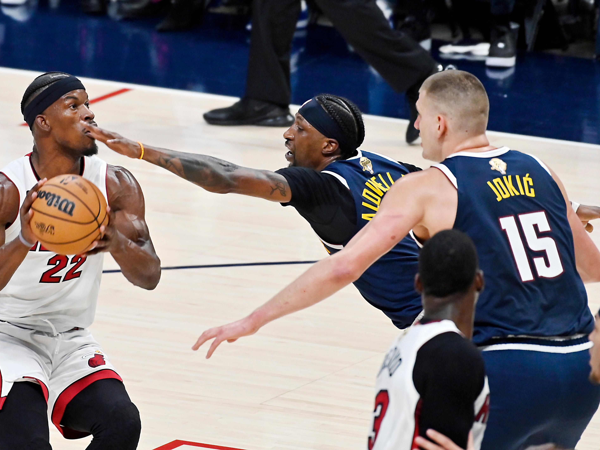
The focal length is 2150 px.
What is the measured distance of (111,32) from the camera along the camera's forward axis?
2789 cm

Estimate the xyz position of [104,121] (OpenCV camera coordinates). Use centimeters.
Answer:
(-179, -95, 1976)

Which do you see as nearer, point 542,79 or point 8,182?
point 8,182

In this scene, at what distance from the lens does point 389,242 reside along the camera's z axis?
22.9 ft

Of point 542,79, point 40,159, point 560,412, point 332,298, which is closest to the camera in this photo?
point 560,412

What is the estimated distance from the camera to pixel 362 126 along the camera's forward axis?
9778mm

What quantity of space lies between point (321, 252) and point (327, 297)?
725 centimetres

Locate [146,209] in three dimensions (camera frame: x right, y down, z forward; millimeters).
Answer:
(-1116, -115, 15628)

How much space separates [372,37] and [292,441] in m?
9.02

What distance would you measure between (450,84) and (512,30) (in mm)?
18581

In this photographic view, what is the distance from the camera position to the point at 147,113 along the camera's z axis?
20.7 m

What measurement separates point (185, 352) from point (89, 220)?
4155 millimetres

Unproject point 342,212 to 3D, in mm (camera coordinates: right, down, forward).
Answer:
(171, -49, 8620)

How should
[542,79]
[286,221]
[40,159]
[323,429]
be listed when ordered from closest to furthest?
[40,159], [323,429], [286,221], [542,79]

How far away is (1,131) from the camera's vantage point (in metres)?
19.2

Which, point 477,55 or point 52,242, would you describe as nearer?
point 52,242

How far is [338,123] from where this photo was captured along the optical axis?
9487 mm

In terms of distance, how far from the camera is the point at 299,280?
7133mm

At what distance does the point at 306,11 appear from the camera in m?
29.4

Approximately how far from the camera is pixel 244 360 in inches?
448

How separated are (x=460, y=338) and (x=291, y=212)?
10505 millimetres

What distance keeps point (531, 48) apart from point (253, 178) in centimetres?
1904

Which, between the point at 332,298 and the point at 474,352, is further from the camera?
the point at 332,298
